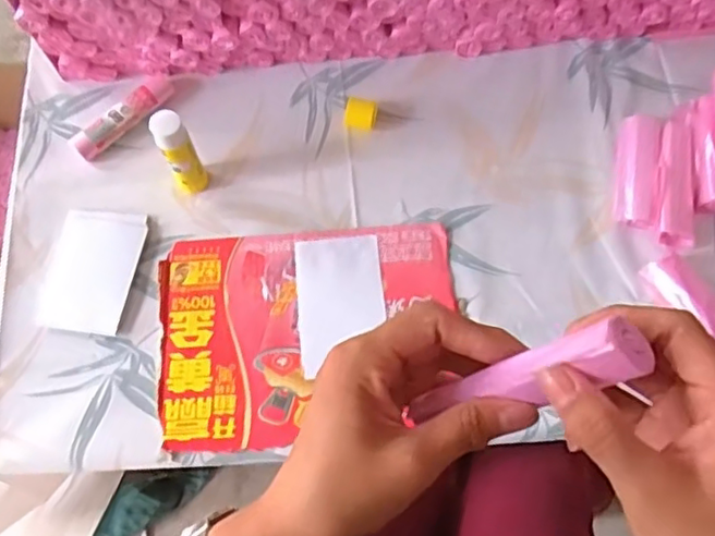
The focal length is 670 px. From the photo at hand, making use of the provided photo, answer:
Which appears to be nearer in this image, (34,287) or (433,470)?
(433,470)

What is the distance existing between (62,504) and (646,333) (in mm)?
732

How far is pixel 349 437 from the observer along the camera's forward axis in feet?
0.963

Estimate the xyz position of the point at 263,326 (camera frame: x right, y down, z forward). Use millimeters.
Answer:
(-89, 55, 634)

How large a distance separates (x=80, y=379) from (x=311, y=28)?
41.4cm

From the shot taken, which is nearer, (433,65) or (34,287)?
(34,287)

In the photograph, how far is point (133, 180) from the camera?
2.287ft

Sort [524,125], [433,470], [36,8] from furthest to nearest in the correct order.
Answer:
[524,125] > [36,8] > [433,470]

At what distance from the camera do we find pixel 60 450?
59.8cm

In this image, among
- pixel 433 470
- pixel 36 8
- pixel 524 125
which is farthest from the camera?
pixel 524 125

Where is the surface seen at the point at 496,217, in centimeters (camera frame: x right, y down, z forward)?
(13.8, -5.1, 67.1)

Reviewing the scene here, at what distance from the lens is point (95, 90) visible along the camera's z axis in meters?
0.748

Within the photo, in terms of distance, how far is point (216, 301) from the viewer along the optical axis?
645 millimetres

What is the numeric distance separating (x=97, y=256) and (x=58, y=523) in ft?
1.190

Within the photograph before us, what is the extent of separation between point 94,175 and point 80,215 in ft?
0.149

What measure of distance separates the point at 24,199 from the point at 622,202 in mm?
606

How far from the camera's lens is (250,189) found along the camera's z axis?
0.691 metres

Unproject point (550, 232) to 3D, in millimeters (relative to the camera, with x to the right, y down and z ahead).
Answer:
(191, -35, 666)

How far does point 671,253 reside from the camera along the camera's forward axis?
24.56 inches

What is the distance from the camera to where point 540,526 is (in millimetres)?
541

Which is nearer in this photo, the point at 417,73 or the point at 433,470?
the point at 433,470

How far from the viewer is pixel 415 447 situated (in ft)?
0.965

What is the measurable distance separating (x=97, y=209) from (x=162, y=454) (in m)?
0.263
